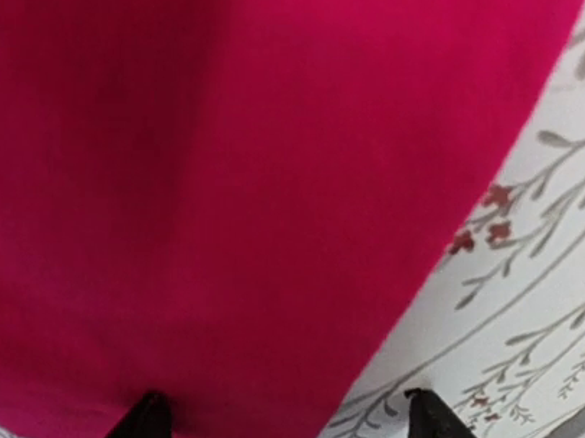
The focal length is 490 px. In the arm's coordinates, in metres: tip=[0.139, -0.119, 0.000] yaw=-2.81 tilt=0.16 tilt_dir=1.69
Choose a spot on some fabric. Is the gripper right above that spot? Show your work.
Fabric: at (169, 84)
Spot straight below the gripper: (289, 416)
Error right in the picture ≈ -0.013 m
Error up in the picture ≈ 0.074 m
Picture right, in the arm's axes = (cos(yaw), sin(yaw)) = (cos(-2.81), sin(-2.81)) = (-0.946, -0.326)
Picture up, in the arm's axes = (-sin(yaw), cos(yaw)) = (0.326, -0.946)
Move = error right × picture right + error up × picture up = -0.013 × (-0.946, -0.326) + 0.074 × (0.326, -0.946) = (0.036, -0.066) m
Goal = tip + move = (0.139, -0.119) + (0.036, -0.066) = (0.175, -0.185) m
Length of the move = √(0.036² + (-0.066)²) = 0.075 m
Lined up (within 0.02 m)? 0.075 ≥ 0.02, so no
